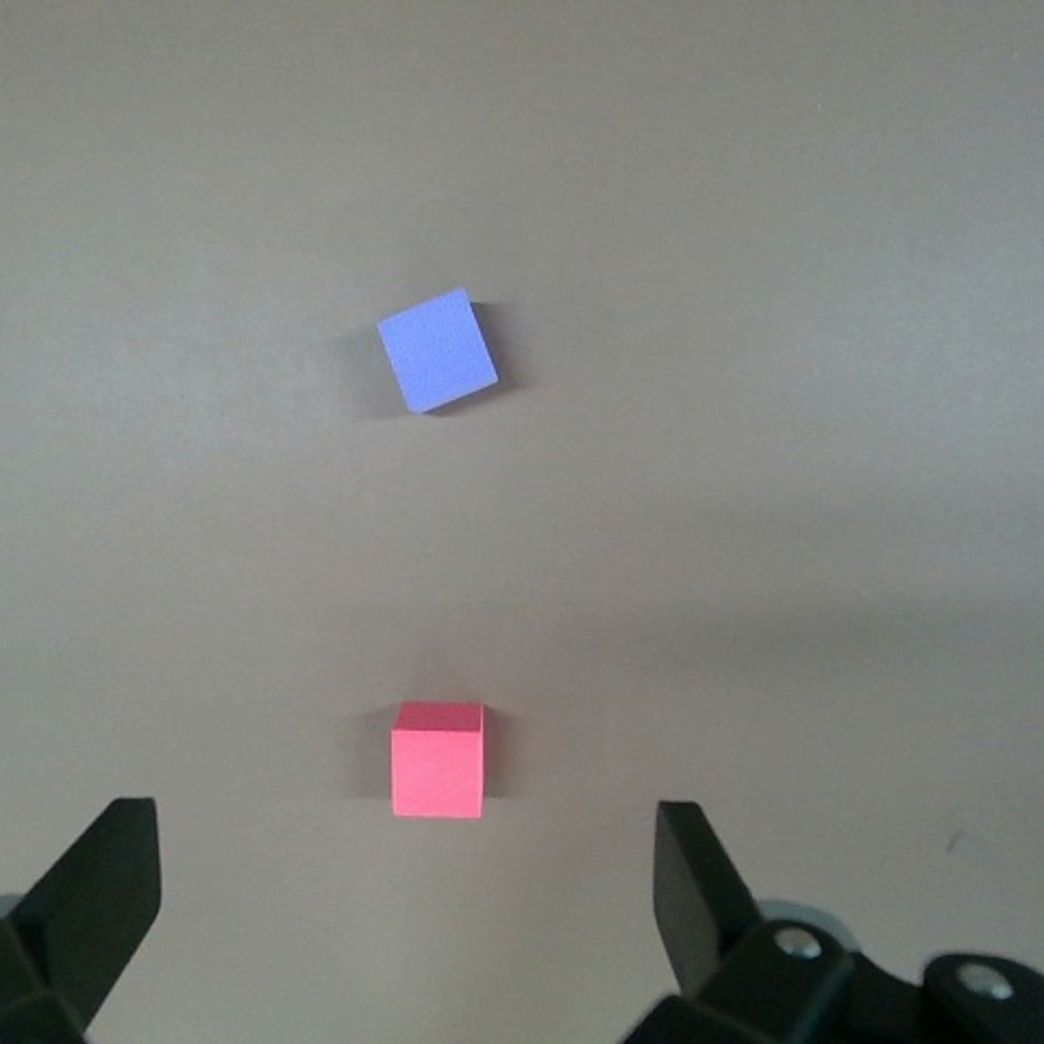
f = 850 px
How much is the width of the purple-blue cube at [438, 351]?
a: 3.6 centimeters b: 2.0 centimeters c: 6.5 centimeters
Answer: c
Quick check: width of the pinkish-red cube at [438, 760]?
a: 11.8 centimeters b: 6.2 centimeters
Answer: b
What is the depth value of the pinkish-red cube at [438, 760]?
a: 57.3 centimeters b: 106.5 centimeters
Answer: a
